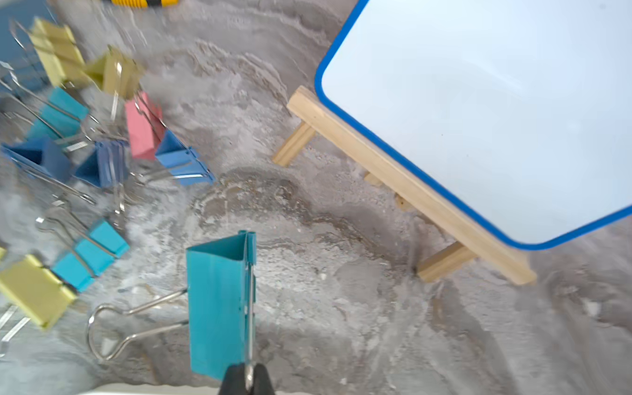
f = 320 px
farther object (the spot at x=572, y=249 | the glossy whiteboard at x=523, y=70) - The spot at x=572, y=249.
farther object (the bare wood easel at x=401, y=187 | the matt grey stone-look tabletop at x=353, y=338) - The matt grey stone-look tabletop.
farther object (the spot at x=45, y=63 | the spot at x=237, y=342) - The spot at x=45, y=63.
farther object (the spot at x=356, y=16 | the spot at x=596, y=241) - The spot at x=596, y=241.
Euclidean the bare wood easel at x=401, y=187–the glossy whiteboard at x=523, y=70 - 9.7 centimeters.
the spot at x=357, y=39 z-depth - 22.9 centimeters.
